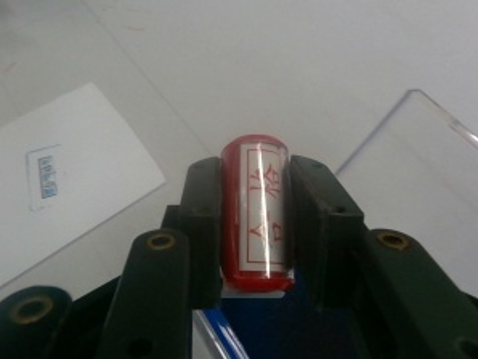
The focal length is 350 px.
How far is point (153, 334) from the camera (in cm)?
4.8
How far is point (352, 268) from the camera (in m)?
0.074
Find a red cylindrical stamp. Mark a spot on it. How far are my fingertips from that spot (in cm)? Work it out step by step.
Where the fingertips would meet: pixel (251, 186), depth ~ 11.2 cm
Red cylindrical stamp: pixel (255, 194), depth ~ 8.9 cm
Ahead = object depth - fingertip depth = 8.9 - 11.2 = -2.3 cm
Right of the fingertips ~ -0.1 cm
Down from the fingertips ~ 0.1 cm
Distance = sqrt(ahead**2 + right**2 + down**2) = sqrt((-2.3)**2 + (-0.1)**2 + 0.1**2) = 2.3 cm
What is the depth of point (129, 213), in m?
0.211
